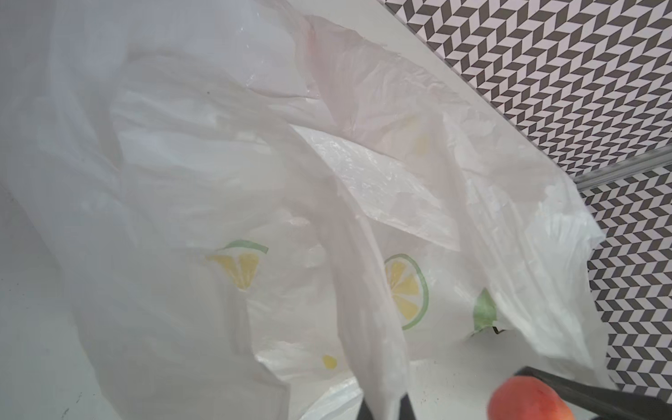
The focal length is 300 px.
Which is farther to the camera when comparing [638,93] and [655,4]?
[638,93]

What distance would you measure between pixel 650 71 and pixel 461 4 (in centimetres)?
37.6

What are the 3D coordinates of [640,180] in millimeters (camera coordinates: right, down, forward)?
(763, -72, 672)

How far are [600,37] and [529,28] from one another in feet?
0.393

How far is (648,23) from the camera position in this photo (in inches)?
17.12

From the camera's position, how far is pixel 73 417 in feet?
0.708

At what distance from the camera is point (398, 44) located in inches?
20.10

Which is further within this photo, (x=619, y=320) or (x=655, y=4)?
(x=619, y=320)

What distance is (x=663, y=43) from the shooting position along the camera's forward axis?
0.453m

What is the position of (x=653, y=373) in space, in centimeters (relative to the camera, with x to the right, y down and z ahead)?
(66.2, 31.8, 55.0)

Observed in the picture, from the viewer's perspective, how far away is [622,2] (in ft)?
1.384

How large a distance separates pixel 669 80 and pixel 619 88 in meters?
0.076

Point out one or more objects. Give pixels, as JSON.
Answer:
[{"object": "bag", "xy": [192, 158]}]

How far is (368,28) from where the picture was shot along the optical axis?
478 mm

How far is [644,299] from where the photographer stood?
23.59 inches

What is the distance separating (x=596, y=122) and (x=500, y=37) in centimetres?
31.3

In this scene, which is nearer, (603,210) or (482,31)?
(482,31)

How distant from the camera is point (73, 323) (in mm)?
227
